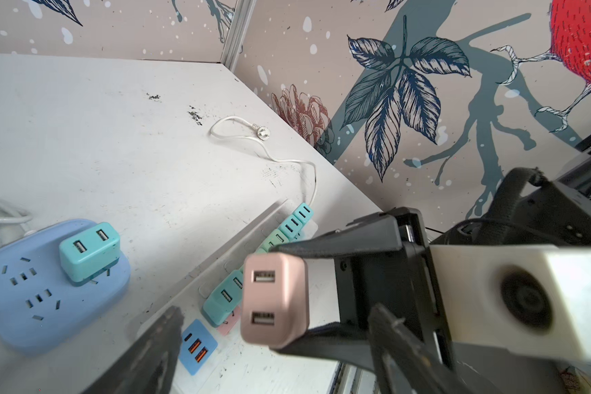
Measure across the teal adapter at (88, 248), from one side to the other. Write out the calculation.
Actual size ≈ 4.1 cm
Edges: (80, 232), (101, 271)
Size in pixels = √((101 − 80)² + (271 − 232)²) = 44 px
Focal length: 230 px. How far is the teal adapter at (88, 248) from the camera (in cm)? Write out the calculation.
Depth = focal length × actual size ÷ size in pixels = 230 × 4.1 ÷ 44 = 21.4 cm
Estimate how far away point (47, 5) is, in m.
0.42
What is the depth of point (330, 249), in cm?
13.5
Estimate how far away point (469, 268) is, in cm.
11.8
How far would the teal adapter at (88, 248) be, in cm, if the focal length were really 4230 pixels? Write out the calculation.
Depth = focal length × actual size ÷ size in pixels = 4230 × 4.1 ÷ 44 = 394.2 cm
